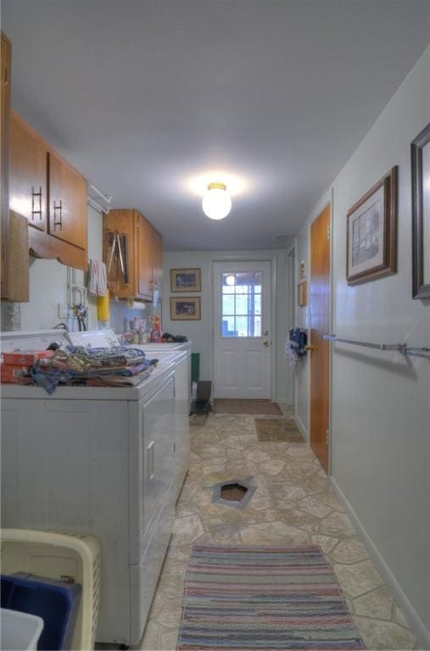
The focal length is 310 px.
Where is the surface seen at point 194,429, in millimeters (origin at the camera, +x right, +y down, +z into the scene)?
(-229, 1171, 3541)

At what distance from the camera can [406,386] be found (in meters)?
1.30

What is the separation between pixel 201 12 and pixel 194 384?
12.9 ft

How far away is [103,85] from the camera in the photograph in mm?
1318

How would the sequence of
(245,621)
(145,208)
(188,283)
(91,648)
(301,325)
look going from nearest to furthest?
1. (91,648)
2. (245,621)
3. (145,208)
4. (301,325)
5. (188,283)

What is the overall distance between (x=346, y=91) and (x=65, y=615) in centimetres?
221

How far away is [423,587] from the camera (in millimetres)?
1167

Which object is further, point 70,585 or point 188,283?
point 188,283

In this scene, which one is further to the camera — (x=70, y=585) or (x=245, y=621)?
(x=245, y=621)

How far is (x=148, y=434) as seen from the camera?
49.0 inches

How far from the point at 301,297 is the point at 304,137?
196cm

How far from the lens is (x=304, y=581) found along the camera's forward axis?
4.83 feet

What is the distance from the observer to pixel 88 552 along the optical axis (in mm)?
1054

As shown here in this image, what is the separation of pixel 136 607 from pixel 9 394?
35.5 inches

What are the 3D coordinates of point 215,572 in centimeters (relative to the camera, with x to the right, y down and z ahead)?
(0, 120, 153)

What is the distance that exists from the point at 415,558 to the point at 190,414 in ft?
9.98

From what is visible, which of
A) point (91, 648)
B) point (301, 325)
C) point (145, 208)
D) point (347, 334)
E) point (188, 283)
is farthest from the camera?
point (188, 283)

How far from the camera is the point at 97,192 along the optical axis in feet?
7.83

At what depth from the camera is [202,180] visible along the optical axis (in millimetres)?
2229

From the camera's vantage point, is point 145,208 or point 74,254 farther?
point 145,208

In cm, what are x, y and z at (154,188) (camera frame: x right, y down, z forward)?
(-46, -104, 238)

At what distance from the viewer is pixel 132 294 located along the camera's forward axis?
2.78 metres

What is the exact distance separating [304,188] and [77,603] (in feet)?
8.73
